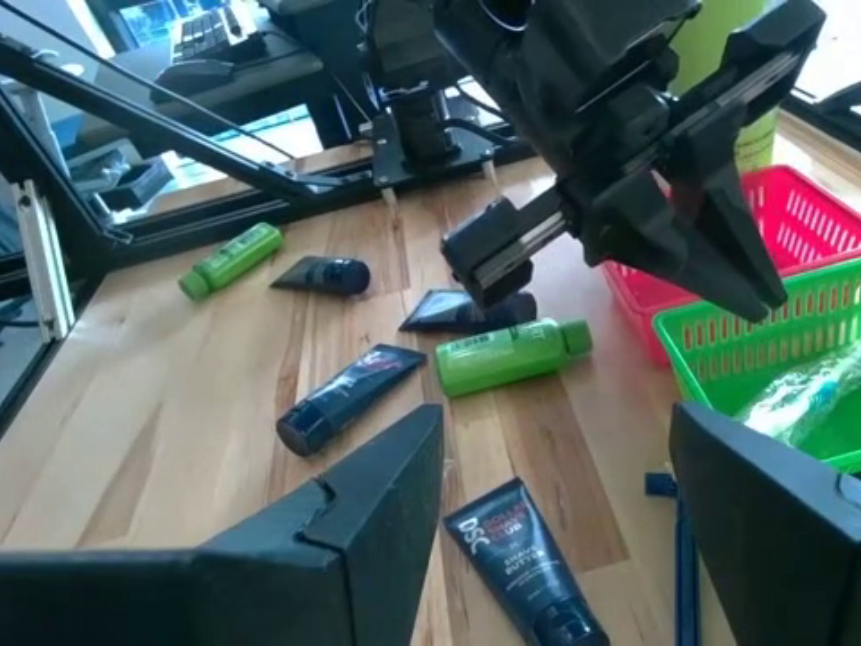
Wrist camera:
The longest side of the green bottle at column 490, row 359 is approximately 9.5 cm.
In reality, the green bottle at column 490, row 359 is 3.2 cm wide.
